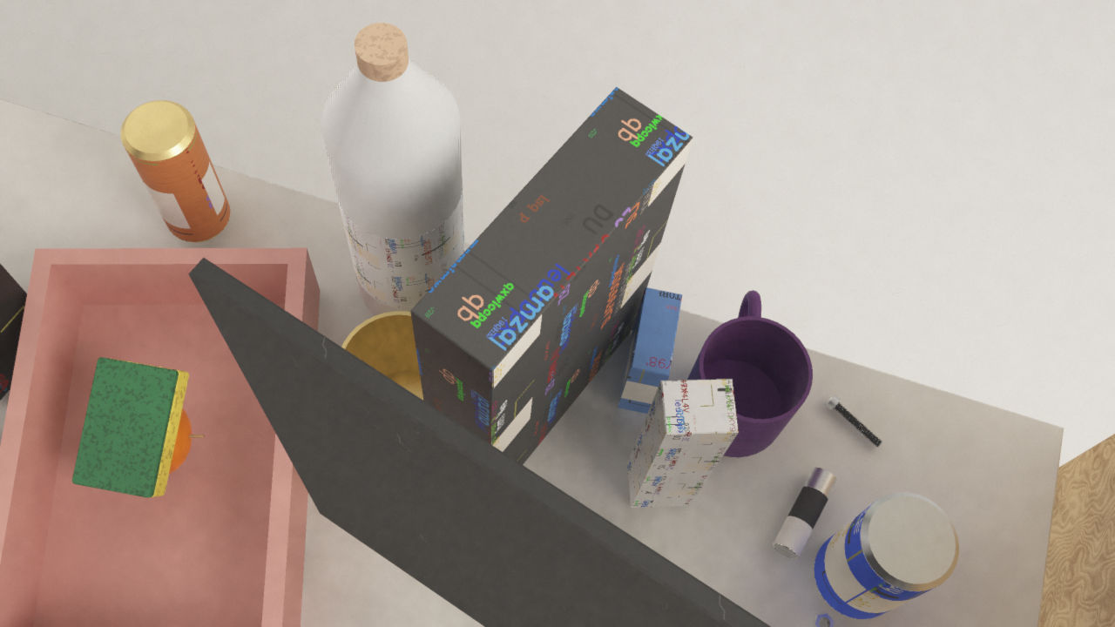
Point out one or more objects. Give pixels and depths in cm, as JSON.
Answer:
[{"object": "battery", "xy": [805, 513], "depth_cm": 83.8}, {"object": "bottle", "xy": [395, 171], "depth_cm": 68.8}]

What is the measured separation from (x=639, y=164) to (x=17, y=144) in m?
0.595

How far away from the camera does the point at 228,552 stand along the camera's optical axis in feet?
2.686

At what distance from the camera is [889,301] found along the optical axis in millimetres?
1671

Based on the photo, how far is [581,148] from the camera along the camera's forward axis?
651mm

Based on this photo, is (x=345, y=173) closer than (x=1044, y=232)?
Yes

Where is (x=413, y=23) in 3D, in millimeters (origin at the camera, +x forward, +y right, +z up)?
(1829, -237, 477)

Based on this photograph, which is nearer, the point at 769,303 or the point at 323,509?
the point at 323,509

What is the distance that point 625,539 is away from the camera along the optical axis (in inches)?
14.08

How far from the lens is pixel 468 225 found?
5.514 ft

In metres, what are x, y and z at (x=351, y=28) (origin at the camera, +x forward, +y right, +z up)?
(1.817, -0.336, 0.466)

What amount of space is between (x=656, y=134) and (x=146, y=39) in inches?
54.18

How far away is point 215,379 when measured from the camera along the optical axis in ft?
2.864

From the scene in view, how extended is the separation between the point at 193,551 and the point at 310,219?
28.8 centimetres

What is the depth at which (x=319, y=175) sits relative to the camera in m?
1.701

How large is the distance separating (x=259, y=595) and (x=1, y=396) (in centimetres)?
25.8

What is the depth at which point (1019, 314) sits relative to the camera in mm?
1675

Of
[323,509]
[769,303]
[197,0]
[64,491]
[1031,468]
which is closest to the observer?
[323,509]
